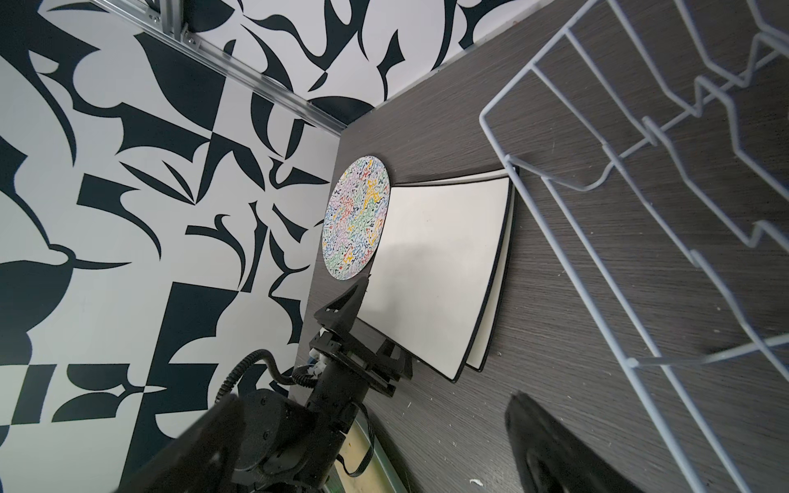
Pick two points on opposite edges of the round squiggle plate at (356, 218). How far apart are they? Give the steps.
Real size ≈ 25.4 cm
Edges: (338, 279), (371, 156)
Apparent size = √((371 − 338)² + (279 − 156)²) = 127 px
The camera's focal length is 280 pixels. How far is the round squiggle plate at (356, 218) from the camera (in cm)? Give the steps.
Distance from the camera = focal length × real size / apparent size = 280 × 25.4 / 127 = 56.0 cm
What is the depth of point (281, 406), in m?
0.230
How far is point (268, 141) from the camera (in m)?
0.704
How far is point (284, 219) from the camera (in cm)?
73.6
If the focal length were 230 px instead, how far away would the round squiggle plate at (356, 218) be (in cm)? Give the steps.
Distance from the camera = focal length × real size / apparent size = 230 × 25.4 / 127 = 46.0 cm
